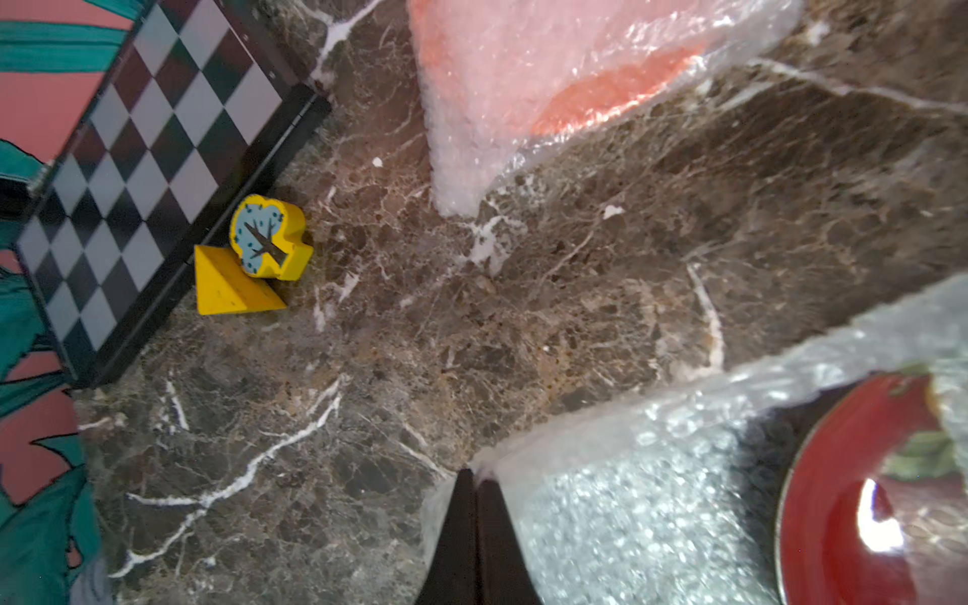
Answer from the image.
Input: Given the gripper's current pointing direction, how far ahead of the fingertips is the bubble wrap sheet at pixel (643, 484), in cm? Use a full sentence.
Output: Along where the gripper points, the separation between its tips and the bubble wrap sheet at pixel (643, 484) is 4 centimeters.
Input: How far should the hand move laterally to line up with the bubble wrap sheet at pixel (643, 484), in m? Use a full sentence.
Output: The off-center distance of the bubble wrap sheet at pixel (643, 484) from the gripper centerline is 0.08 meters to the right.
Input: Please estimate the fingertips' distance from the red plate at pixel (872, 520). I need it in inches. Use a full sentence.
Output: Measured from the fingertips, the red plate at pixel (872, 520) is 6 inches away.
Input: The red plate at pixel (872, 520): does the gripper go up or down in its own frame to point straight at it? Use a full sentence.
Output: In the tool frame, pointing straight at the red plate at pixel (872, 520) requires the gripper to move down.
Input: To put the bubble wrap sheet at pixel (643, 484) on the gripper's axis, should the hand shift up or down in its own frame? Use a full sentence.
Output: For pointing at the bubble wrap sheet at pixel (643, 484), the required vertical shift in the gripper frame is down.
